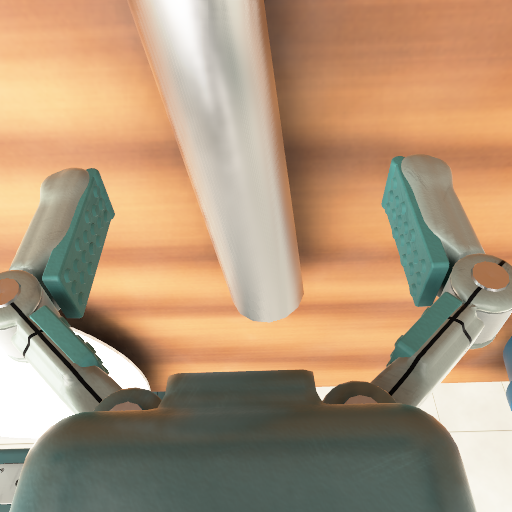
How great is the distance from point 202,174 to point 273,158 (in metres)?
0.021

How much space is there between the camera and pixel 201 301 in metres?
0.240

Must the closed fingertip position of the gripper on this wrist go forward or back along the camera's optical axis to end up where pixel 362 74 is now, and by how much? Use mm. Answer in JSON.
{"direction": "forward", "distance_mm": 26}

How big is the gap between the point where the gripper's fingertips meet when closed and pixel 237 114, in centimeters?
1.8

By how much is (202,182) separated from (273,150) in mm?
23

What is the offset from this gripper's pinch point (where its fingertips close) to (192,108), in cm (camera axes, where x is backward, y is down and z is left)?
(0.0, -1.9, 1.4)

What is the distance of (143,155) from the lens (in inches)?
6.60

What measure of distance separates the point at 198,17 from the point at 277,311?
0.119m

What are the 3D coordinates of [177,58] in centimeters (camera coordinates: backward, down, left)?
(-10.8, -4.6, 1.8)

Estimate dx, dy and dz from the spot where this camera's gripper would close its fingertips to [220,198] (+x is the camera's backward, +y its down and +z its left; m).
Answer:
(-0.024, 0.001, 0.008)

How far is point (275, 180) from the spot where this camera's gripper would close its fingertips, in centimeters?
2.6

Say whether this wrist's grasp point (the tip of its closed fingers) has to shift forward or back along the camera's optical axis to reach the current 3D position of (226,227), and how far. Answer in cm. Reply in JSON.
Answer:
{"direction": "forward", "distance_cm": 3.4}

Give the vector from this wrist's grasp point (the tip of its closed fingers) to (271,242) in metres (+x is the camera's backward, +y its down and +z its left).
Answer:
(-0.041, 0.014, -0.008)

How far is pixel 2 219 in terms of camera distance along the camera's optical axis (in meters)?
0.192

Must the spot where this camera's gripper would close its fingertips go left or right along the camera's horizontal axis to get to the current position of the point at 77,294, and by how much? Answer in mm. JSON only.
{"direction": "left", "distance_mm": 36}

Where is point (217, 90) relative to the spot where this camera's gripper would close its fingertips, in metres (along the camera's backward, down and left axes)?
(0.005, -0.022, 0.007)

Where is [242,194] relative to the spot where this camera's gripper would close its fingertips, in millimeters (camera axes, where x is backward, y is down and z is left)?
(-21, 0, 1)

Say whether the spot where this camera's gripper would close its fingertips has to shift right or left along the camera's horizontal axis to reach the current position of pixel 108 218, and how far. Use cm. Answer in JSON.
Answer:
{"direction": "left", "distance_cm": 3.5}

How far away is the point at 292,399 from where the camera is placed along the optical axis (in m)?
0.064

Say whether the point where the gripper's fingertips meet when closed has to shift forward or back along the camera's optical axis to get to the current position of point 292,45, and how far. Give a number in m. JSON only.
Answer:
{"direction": "forward", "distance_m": 0.019}
